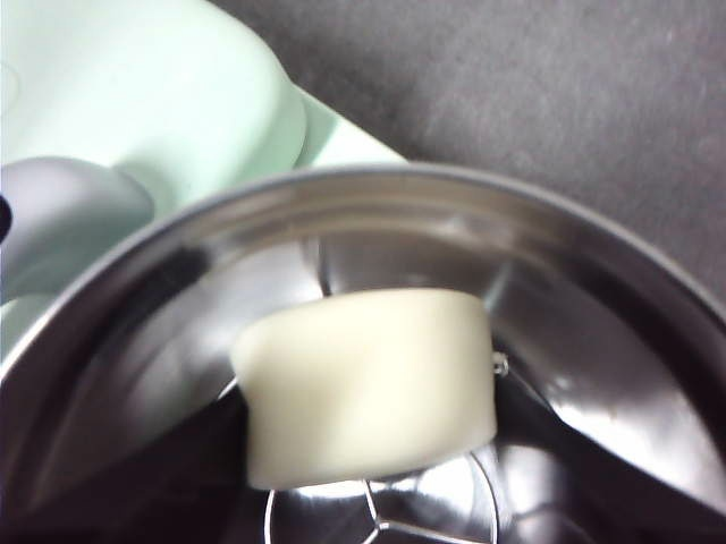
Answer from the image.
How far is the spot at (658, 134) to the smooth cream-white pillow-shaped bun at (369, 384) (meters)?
0.199 m

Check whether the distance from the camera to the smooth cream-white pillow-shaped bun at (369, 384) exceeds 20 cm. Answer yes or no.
no

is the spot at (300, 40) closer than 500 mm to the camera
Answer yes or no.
yes

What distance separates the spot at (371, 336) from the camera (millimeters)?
98 mm

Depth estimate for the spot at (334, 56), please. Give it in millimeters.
244 mm

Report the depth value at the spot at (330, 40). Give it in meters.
0.246 m

